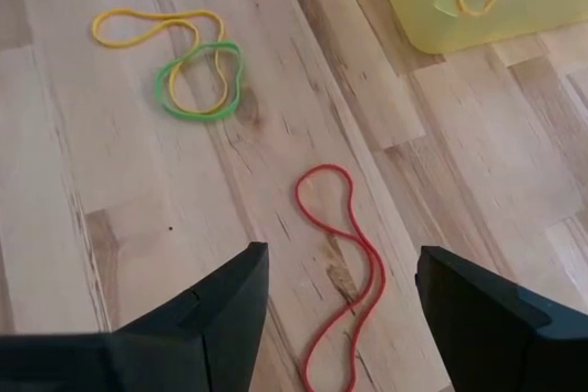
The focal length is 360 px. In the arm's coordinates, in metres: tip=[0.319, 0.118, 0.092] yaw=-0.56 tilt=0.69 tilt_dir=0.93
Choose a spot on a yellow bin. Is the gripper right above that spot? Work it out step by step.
Yellow bin: pixel (443, 31)
Where the gripper would land: (320, 282)
Error right in the image ≈ 0.081 m
Error up in the image ≈ 0.161 m
Image right, in the arm's axes = (cos(yaw), sin(yaw)) = (cos(-0.56), sin(-0.56)) = (0.847, -0.531)
Image up, in the arm's axes = (-sin(yaw), cos(yaw)) = (0.531, 0.847)
Move = error right × image right + error up × image up = 0.081 × (0.847, -0.531) + 0.161 × (0.531, 0.847) = (0.154, 0.093) m
New position = tip + move = (0.319, 0.118) + (0.154, 0.093) = (0.473, 0.211) m
Length of the move = √(0.154² + 0.093²) = 0.180 m
Lined up (within 0.02 m)? 0.180 ≥ 0.02, so no
